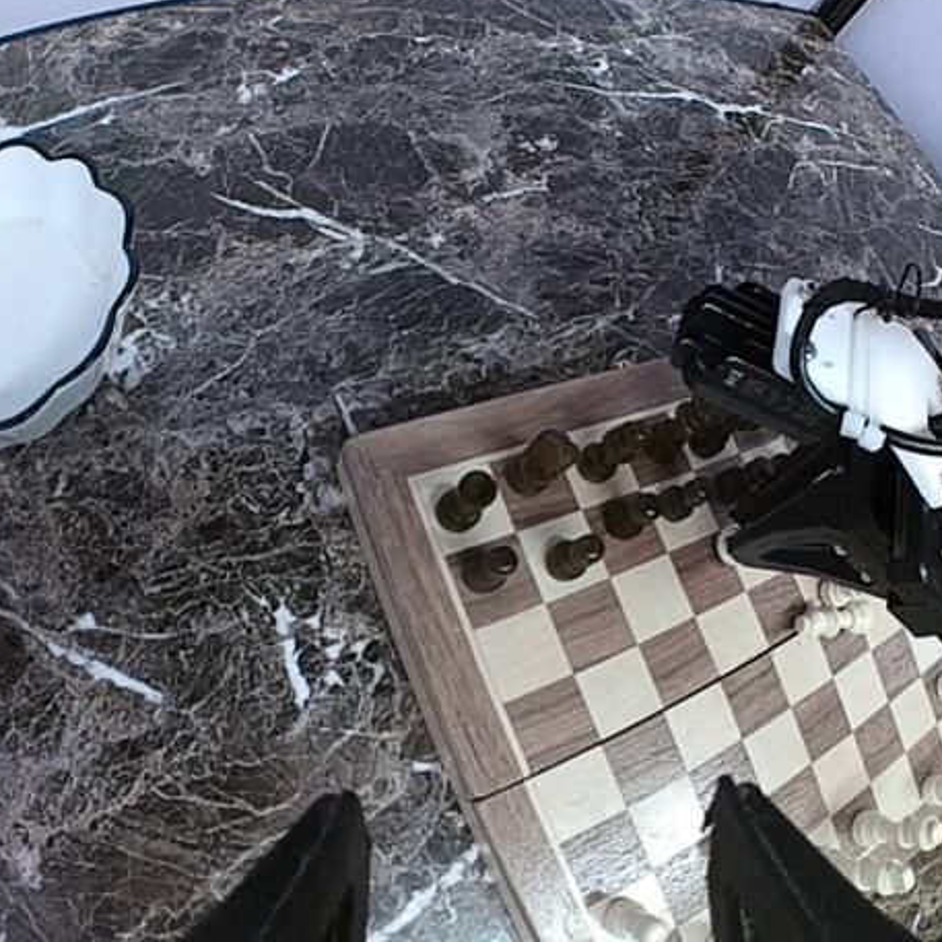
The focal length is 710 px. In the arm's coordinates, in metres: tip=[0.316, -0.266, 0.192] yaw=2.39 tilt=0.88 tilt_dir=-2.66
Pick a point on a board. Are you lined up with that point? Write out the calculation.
Board: at (588, 703)
Where the gripper would land, going straight down: (364, 767)
Error right in the picture ≈ 0.082 m
Error up in the picture ≈ 0.026 m
Picture right, in the arm's axes = (cos(yaw), sin(yaw)) = (cos(2.39), sin(2.39)) = (-0.731, 0.683)
Picture up, in the arm's axes = (-sin(yaw), cos(yaw)) = (-0.683, -0.731)
Move = error right · picture right + error up · picture up = 0.082 · (-0.731, 0.683) + 0.026 · (-0.683, -0.731) = (-0.078, 0.037) m
Goal = tip + move = (0.316, -0.266) + (-0.078, 0.037) = (0.238, -0.229) m
Length of the move = √((-0.078)² + 0.037²) = 0.086 m
Lined up (within 0.02 m)? 0.086 ≥ 0.02, so no
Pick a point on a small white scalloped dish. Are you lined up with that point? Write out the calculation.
Small white scalloped dish: at (7, 250)
Where the gripper would land, going straight down: (364, 767)
Error right in the picture ≈ -0.186 m
Error up in the picture ≈ 0.199 m
Picture right, in the arm's axes = (cos(yaw), sin(yaw)) = (cos(2.39), sin(2.39)) = (-0.731, 0.683)
Picture up, in the arm's axes = (-sin(yaw), cos(yaw)) = (-0.683, -0.731)
Move = error right · picture right + error up · picture up = -0.186 · (-0.731, 0.683) + 0.199 · (-0.683, -0.731) = (0.000, -0.273) m
Goal = tip + move = (0.316, -0.266) + (0.000, -0.273) = (0.316, -0.539) m
Length of the move = √(0.000² + (-0.273)²) = 0.273 m
Lined up (within 0.02 m)? 0.273 ≥ 0.02, so no
